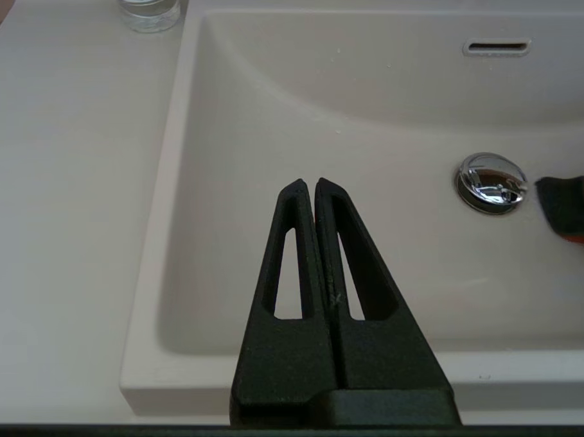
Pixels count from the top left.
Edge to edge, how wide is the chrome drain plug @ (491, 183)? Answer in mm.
Approximately 71 millimeters.

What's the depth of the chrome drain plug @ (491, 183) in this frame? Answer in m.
Approximately 0.435 meters.

